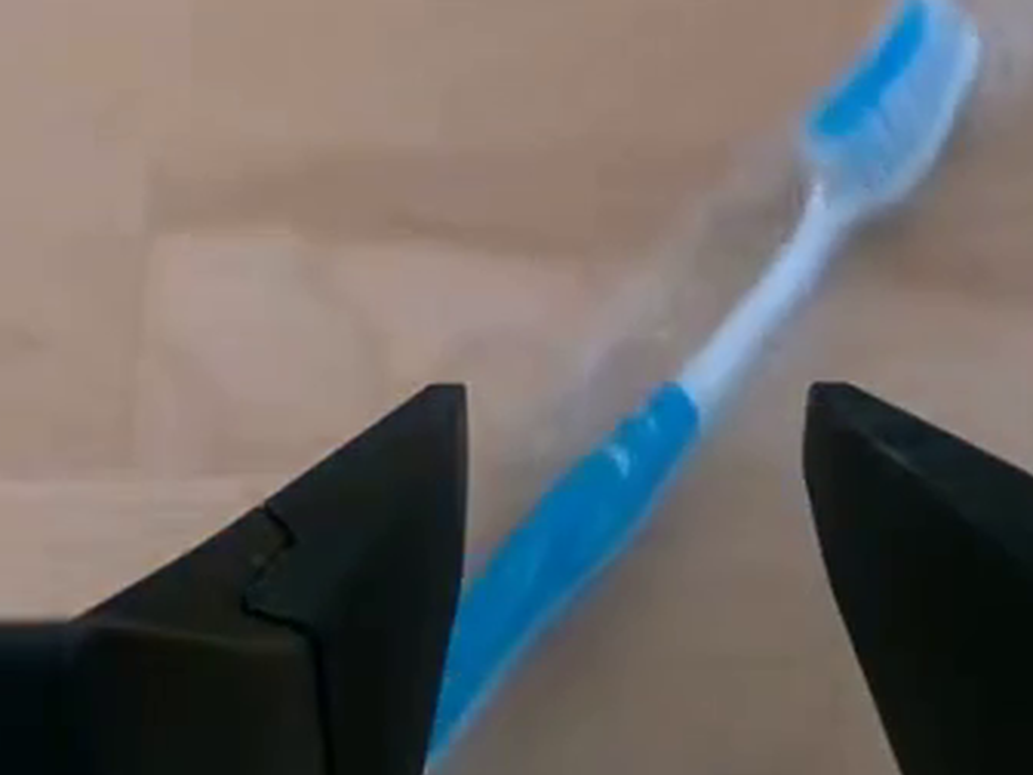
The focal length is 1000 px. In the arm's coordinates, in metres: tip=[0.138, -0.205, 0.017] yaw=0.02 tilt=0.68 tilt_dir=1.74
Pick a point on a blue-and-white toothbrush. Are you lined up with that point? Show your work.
Blue-and-white toothbrush: at (736, 352)
Spot straight below the gripper: (640, 444)
Error right in the picture ≈ 0.013 m
Error up in the picture ≈ 0.012 m
Picture right, in the arm's axes = (cos(yaw), sin(yaw)) = (cos(0.02), sin(0.02)) = (1.000, 0.020)
Picture up, in the arm's axes = (-sin(yaw), cos(yaw)) = (-0.020, 1.000)
Move = error right · picture right + error up · picture up = 0.013 · (1.000, 0.020) + 0.012 · (-0.020, 1.000) = (0.013, 0.012) m
New position = tip + move = (0.138, -0.205) + (0.013, 0.012) = (0.151, -0.193) m
Length of the move = √(0.013² + 0.012²) = 0.018 m
Lined up (within 0.02 m)? 0.018 < 0.02, so yes
